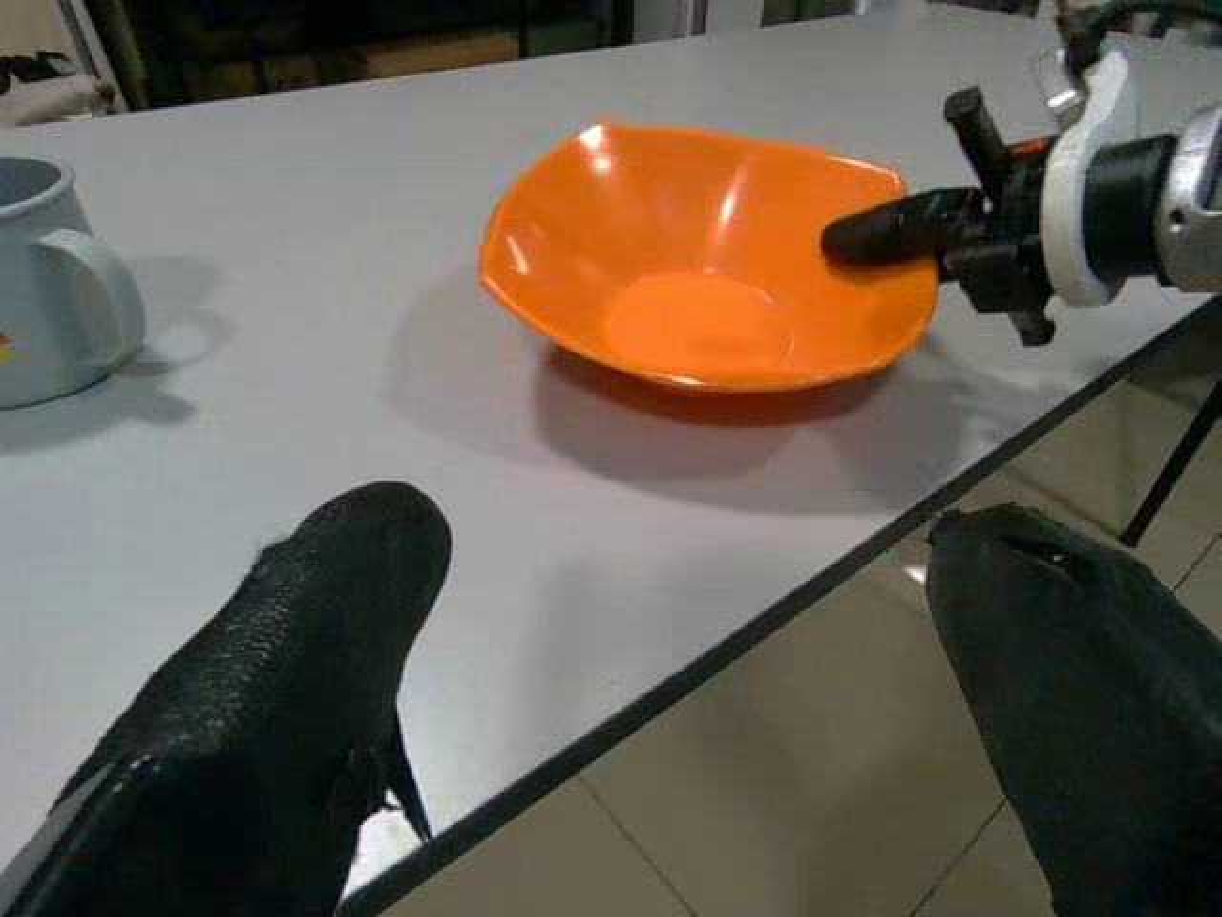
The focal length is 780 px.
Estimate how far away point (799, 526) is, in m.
0.284
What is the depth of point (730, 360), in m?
0.346
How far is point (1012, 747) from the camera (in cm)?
8.1
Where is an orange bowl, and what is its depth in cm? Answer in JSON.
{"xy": [655, 249], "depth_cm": 39.3}
